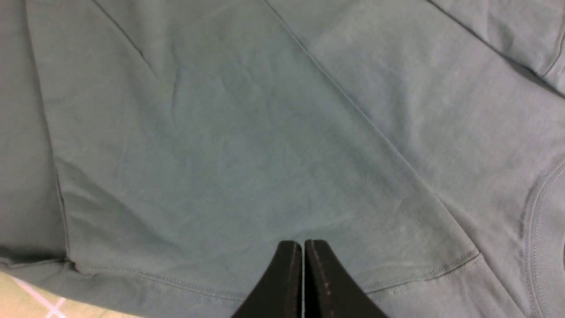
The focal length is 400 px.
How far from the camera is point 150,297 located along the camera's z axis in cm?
23.4

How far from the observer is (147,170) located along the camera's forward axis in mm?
258

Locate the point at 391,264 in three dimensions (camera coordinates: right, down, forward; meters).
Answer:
(0.061, 0.060, 0.245)

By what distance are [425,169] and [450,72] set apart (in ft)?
0.261

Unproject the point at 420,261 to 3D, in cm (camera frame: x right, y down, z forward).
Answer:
(8.0, 5.8, 24.6)

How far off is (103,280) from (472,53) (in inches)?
11.58

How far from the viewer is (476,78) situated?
29.1 cm

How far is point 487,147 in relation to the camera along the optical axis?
273 mm

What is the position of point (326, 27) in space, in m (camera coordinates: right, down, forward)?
(0.027, -0.103, 0.298)

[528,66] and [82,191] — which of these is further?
[528,66]

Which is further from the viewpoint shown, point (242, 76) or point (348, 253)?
point (242, 76)

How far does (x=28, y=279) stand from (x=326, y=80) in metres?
0.226

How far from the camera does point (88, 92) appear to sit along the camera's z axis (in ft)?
0.914

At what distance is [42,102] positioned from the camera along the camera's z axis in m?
0.276

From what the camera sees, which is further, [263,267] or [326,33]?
[326,33]

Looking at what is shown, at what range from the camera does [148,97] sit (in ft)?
0.908

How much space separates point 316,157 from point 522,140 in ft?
0.468

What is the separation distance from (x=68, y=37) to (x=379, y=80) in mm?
230

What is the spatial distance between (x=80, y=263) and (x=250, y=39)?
185 millimetres

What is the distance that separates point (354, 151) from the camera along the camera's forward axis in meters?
0.267

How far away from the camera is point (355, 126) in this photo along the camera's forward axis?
0.894 feet
